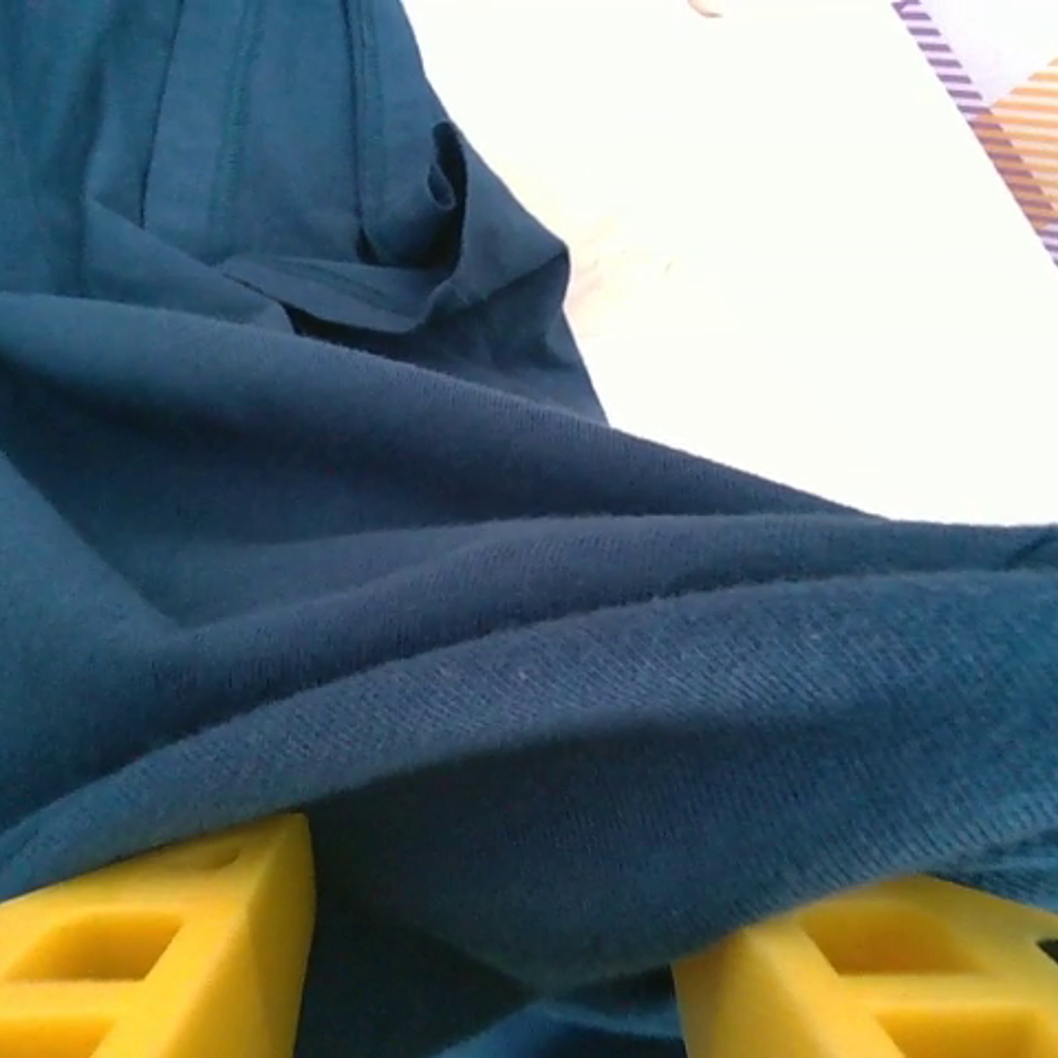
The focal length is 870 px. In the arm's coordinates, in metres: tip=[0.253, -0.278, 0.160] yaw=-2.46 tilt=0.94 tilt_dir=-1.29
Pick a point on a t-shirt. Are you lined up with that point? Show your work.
T-shirt: at (516, 728)
Going straight down, the gripper lands at: (488, 859)
Offset right in the picture ≈ -0.012 m, ignoring height (the point only appears right of the landing spot because of the viewpoint)
Offset up in the picture ≈ 0.009 m
Picture right, in the arm's axes = (cos(yaw), sin(yaw)) = (cos(-2.46), sin(-2.46)) = (-0.777, -0.630)
Picture up, in the arm's axes = (-sin(yaw), cos(yaw)) = (0.630, -0.777)
Move = offset right · picture right + offset up · picture up = -0.012 · (-0.777, -0.630) + 0.009 · (0.630, -0.777) = (0.015, 0.001) m
Target = tip + move = (0.253, -0.278) + (0.015, 0.001) = (0.268, -0.277) m
Length of the move = √(0.015² + 0.001²) = 0.015 m
Lined up (within 0.02 m)? 0.015 < 0.02, so yes
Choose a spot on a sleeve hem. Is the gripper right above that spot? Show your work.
Sleeve hem: at (417, 232)
Going straight down, the gripper lands at: (488, 859)
Offset right in the picture ≈ 0.035 m, ignoring height (the point only appears left of the landing spot because of the viewpoint)
Offset up in the picture ≈ 0.181 m
Picture right, in the arm's axes = (cos(yaw), sin(yaw)) = (cos(-2.46), sin(-2.46)) = (-0.777, -0.630)
Picture up, in the arm's axes = (-sin(yaw), cos(yaw)) = (0.630, -0.777)
Move = offset right · picture right + offset up · picture up = 0.035 · (-0.777, -0.630) + 0.181 · (0.630, -0.777) = (0.087, -0.163) m
Target = tip + move = (0.253, -0.278) + (0.087, -0.163) = (0.340, -0.441) m
Length of the move = √(0.087² + (-0.163)²) = 0.185 m
Lined up (within 0.02 m)? 0.185 ≥ 0.02, so no
